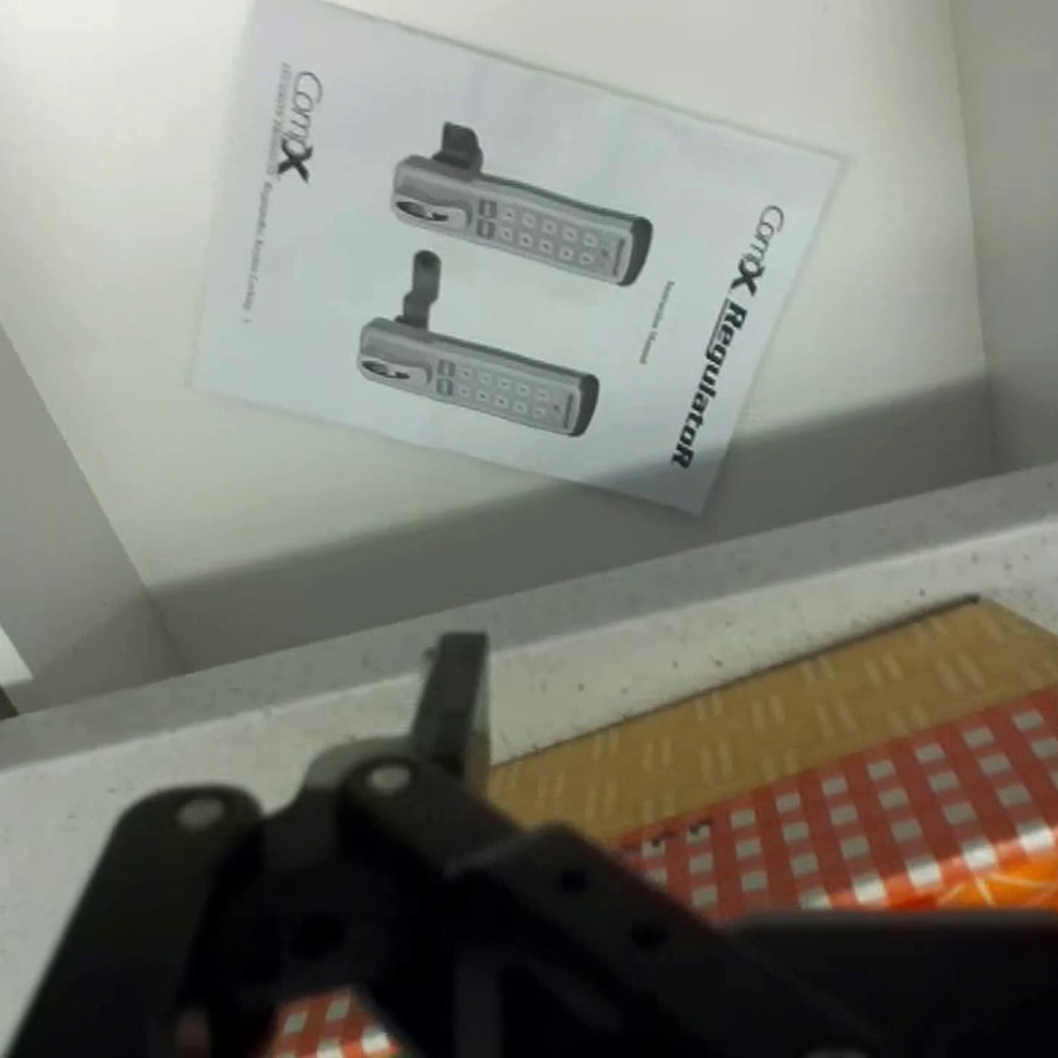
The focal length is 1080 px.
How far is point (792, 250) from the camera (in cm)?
39.5
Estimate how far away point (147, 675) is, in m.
0.46
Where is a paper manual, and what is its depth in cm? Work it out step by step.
Location: (512, 244)
Edges: (223, 184), (764, 348)
Apparent size = sqrt((764 - 223)**2 + (348 - 184)**2) = 565 px
Actual size ~ 20.7 cm
Distance from the camera = focal length * actual size / apparent size = 1080 * 20.7 / 565 = 39.6 cm
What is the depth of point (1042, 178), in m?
0.33
